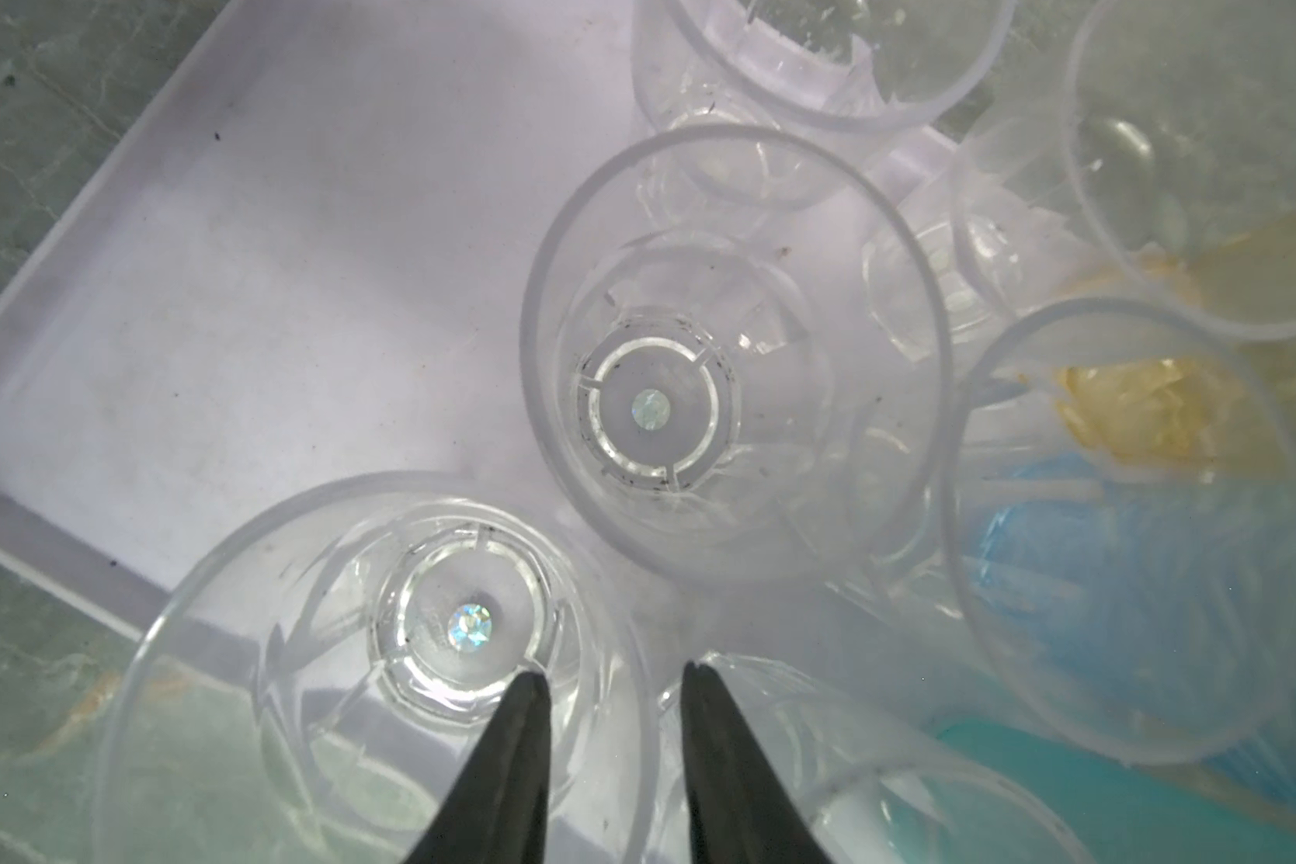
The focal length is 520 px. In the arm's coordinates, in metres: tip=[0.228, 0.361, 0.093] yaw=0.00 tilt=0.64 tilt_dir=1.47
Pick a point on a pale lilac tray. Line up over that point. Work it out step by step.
Pale lilac tray: pixel (126, 319)
Where the gripper would land: (588, 602)
Error right in the image ≈ -0.149 m
Error up in the image ≈ 0.085 m
Image right, in the arm's axes = (cos(yaw), sin(yaw)) = (cos(0.00), sin(0.00)) = (1.000, 0.000)
Image up, in the arm's axes = (-sin(yaw), cos(yaw)) = (0.000, 1.000)
Move = error right × image right + error up × image up = -0.149 × (1.000, 0.000) + 0.085 × (0.000, 1.000) = (-0.149, 0.085) m
Goal = tip + move = (0.228, 0.361) + (-0.149, 0.085) = (0.079, 0.446) m
Length of the move = √((-0.149)² + 0.085²) = 0.172 m
Lined up before moving (within 0.02 m)? 0.172 ≥ 0.02, so no
